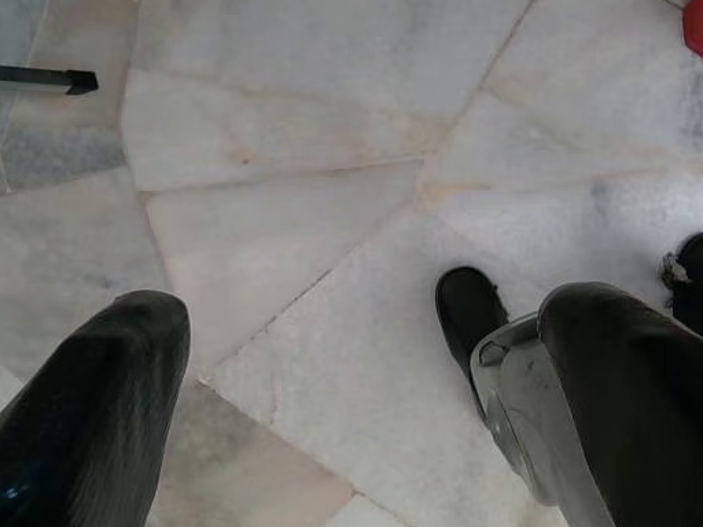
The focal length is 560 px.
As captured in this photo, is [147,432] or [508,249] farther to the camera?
[508,249]

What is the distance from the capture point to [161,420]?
8.7 centimetres

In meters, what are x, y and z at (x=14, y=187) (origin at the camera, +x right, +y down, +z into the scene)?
(-0.430, -0.097, 0.694)

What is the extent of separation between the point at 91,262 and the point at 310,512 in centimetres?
41.0

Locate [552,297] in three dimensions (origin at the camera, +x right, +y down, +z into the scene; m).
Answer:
(0.038, 0.006, 0.106)

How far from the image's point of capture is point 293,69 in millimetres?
644

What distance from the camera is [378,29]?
632 millimetres

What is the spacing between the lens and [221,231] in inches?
26.11

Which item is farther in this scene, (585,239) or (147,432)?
(585,239)

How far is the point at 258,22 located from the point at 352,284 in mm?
321

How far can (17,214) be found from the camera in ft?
2.283

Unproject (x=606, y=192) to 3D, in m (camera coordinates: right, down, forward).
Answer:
(0.276, -0.077, 0.619)

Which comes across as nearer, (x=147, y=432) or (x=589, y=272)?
(x=147, y=432)

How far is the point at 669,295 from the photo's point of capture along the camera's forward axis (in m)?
0.621

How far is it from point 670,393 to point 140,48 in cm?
71.8

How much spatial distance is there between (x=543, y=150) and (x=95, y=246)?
0.542 meters

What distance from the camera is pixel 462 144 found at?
0.629 m

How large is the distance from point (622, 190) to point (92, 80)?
62.7cm

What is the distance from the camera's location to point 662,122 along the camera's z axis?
0.610 m

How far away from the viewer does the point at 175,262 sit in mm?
672

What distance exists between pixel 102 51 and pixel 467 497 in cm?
68.6
